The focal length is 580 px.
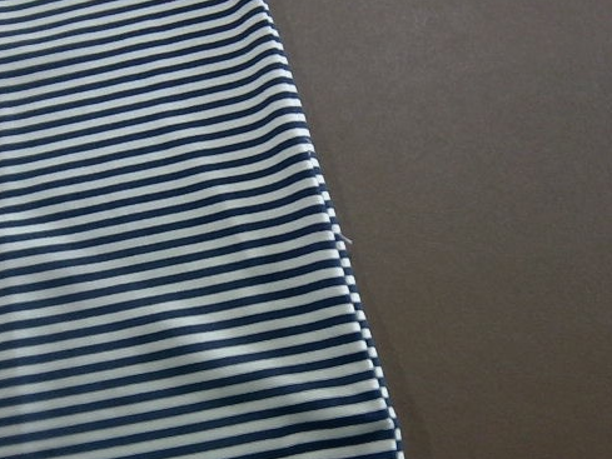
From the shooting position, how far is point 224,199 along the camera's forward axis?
20.6cm

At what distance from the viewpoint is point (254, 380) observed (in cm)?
18.6

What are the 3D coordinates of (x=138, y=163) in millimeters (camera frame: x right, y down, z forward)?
(-62, -24, 216)

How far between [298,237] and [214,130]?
53 millimetres

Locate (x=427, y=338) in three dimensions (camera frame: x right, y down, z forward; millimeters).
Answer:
(40, 36, 188)

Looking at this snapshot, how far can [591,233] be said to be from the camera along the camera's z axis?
19.2cm

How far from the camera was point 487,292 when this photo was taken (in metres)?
0.19

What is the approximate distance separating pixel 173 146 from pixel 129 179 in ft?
0.07

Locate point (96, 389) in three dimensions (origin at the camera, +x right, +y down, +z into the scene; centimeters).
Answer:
(-6.9, 5.3, 19.2)

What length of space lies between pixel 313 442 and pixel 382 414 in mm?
24

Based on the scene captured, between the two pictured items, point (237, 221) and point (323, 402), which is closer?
point (323, 402)

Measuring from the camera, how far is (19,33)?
0.790 feet

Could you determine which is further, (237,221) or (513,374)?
(237,221)

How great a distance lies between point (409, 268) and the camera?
0.641ft

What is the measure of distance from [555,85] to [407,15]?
61 millimetres

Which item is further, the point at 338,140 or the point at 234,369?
the point at 338,140

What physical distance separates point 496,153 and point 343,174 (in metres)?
0.05

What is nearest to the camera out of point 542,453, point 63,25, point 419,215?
point 542,453

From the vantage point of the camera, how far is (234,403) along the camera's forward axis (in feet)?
0.61

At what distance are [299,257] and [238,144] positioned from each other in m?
0.05

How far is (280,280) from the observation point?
0.646 ft

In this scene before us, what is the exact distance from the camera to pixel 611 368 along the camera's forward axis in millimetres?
179

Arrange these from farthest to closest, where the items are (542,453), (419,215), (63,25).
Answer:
(63,25) → (419,215) → (542,453)
